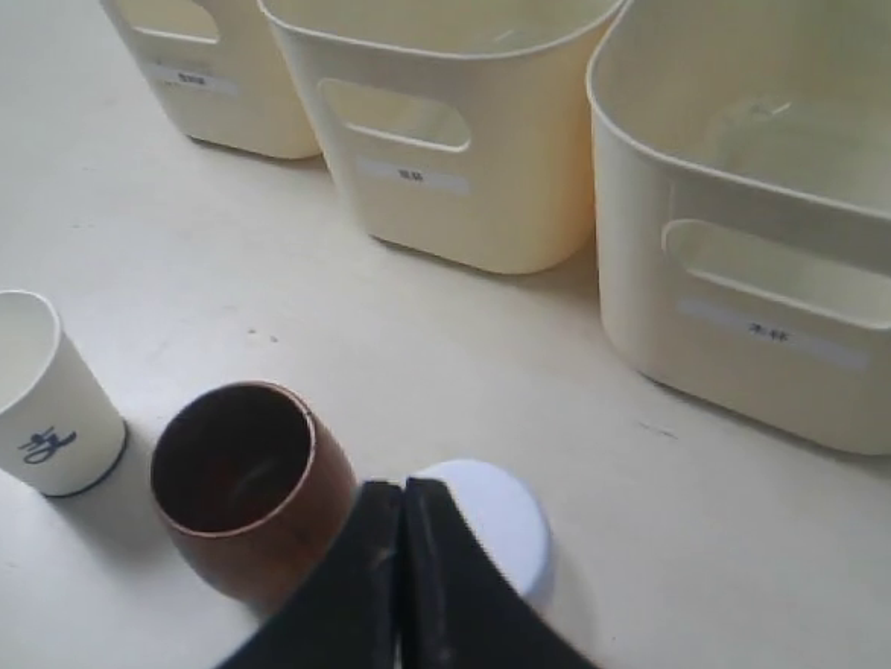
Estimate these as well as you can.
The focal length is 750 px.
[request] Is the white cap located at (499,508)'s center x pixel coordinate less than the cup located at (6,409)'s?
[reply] no
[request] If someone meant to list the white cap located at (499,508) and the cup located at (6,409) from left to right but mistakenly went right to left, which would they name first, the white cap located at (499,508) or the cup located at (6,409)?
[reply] the white cap
